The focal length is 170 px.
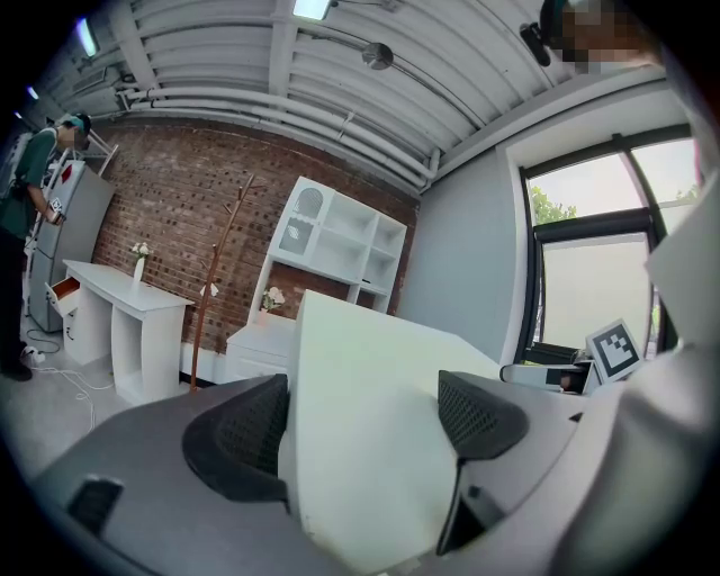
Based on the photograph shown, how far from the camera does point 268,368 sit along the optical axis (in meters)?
0.755

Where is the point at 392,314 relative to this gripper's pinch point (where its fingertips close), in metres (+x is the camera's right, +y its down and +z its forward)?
(0.313, 0.216, 1.690)

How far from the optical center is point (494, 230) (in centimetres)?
101.5

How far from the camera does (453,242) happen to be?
1.352 meters

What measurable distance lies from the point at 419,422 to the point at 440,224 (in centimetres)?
180.6

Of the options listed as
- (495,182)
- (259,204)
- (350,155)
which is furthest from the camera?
(350,155)

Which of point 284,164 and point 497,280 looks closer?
point 497,280

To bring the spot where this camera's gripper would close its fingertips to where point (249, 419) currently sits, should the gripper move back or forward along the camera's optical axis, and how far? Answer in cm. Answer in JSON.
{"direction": "back", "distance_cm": 6.2}

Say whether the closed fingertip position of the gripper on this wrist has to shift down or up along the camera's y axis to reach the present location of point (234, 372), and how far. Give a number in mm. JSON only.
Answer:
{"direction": "down", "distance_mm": 369}

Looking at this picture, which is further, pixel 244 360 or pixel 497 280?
pixel 497 280

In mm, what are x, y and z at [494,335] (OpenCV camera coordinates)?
(805, 283, 868)

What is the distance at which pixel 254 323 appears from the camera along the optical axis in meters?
1.118

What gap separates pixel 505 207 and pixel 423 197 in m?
1.157

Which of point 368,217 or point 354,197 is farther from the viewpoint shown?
point 354,197

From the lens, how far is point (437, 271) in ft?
4.766

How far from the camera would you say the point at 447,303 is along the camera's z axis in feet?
4.164

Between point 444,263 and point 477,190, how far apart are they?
0.728 m

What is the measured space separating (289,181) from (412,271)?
1.534m

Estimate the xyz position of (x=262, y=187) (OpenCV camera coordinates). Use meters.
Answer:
(-0.917, -0.945, 1.304)

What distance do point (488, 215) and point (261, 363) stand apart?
5.861 feet

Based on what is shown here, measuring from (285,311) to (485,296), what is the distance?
1.548 metres

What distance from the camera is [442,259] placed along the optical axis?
4.676 ft

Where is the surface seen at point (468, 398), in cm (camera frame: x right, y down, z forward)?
(4.5, 4.6, 5.8)

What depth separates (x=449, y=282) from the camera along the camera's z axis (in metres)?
1.298

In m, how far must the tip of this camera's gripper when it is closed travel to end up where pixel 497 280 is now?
1.205

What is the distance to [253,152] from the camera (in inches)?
48.97

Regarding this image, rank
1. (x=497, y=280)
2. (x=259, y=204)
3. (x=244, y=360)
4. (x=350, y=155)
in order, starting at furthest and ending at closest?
(x=350, y=155) > (x=259, y=204) > (x=497, y=280) > (x=244, y=360)
